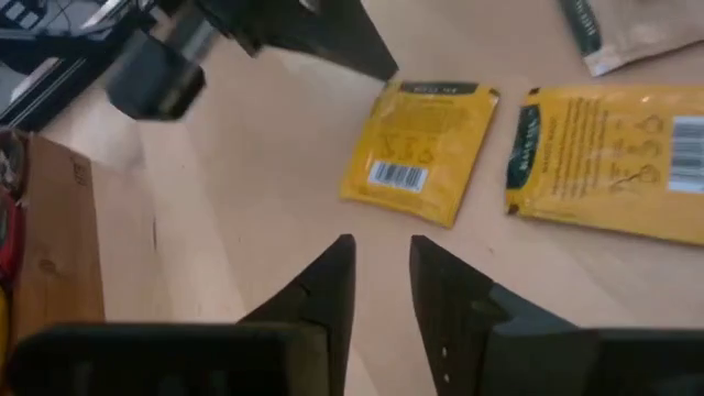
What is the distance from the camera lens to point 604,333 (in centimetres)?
3.7

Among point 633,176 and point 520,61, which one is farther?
point 520,61

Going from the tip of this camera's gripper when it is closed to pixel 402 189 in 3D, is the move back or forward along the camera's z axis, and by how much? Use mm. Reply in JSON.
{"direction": "forward", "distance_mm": 66}

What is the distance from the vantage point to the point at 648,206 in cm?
12.6

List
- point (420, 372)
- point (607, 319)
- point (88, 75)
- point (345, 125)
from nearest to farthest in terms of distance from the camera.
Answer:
point (607, 319)
point (420, 372)
point (345, 125)
point (88, 75)

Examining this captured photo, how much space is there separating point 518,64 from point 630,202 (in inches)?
3.32

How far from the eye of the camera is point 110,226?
0.935ft

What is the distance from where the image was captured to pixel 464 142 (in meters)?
0.17

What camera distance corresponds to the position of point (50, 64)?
0.42m

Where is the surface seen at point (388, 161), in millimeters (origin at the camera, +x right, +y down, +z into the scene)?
(20, -19, 186)

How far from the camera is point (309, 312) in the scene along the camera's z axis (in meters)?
0.06

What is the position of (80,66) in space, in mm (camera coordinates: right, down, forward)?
(-319, -154, 417)

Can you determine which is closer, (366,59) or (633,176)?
(633,176)

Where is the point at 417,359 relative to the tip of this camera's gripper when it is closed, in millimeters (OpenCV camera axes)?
(16, 47, 34)

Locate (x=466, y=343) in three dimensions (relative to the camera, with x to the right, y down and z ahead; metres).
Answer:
(0.022, 0.028, 0.067)

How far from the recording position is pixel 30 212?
9.68 inches

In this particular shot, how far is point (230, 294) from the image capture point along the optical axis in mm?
201

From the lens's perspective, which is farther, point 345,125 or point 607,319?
point 345,125

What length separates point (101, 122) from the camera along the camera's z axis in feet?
1.22

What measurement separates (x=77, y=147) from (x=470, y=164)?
0.41m

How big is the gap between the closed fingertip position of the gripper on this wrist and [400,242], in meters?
0.06

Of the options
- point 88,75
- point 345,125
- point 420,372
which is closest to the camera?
point 420,372

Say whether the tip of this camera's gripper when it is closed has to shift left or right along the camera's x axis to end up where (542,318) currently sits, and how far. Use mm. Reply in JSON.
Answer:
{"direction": "right", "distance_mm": 22}

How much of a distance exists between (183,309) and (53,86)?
0.39 m

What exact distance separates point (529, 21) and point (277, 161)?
0.16 metres

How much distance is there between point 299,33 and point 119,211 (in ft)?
0.73

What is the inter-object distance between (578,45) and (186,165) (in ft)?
0.85
